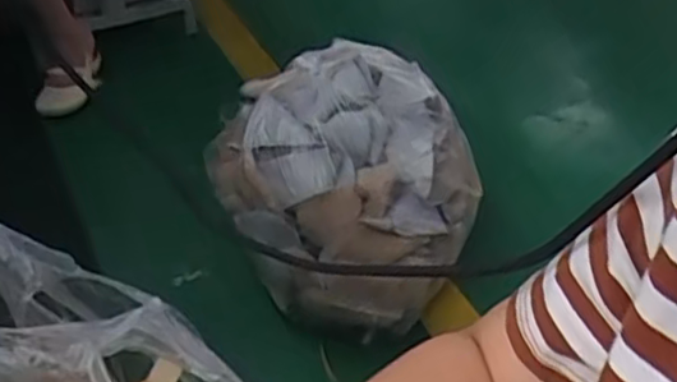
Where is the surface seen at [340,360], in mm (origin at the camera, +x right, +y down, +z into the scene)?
(3, 283, 1317)

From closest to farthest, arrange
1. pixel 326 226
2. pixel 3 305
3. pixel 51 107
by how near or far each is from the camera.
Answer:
pixel 3 305, pixel 326 226, pixel 51 107

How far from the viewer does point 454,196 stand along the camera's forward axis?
132.7 cm

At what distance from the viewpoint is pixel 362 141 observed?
1249 mm

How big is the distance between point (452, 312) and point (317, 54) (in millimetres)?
534

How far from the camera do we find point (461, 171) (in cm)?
132.9

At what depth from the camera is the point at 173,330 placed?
1.447ft

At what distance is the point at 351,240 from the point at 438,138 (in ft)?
0.723

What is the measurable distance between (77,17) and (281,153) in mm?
970

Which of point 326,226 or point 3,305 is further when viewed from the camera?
point 326,226

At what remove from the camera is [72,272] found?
0.487 metres

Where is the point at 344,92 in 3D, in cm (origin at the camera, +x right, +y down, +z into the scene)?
(0.9, -15.8, 128.7)

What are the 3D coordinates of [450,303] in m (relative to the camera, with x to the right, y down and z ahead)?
(0.206, 0.207, 1.454)

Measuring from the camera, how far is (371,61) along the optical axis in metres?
1.318

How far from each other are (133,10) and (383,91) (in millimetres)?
997

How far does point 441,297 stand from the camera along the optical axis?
1.423m

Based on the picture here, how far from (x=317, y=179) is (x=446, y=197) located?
0.225 metres

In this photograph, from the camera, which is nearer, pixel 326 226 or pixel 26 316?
pixel 26 316

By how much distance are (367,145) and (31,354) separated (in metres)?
0.917

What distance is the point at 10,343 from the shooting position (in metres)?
0.375

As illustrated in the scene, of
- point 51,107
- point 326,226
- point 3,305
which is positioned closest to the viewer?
point 3,305

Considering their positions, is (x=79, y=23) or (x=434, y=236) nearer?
(x=434, y=236)

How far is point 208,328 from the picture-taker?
1.310 meters
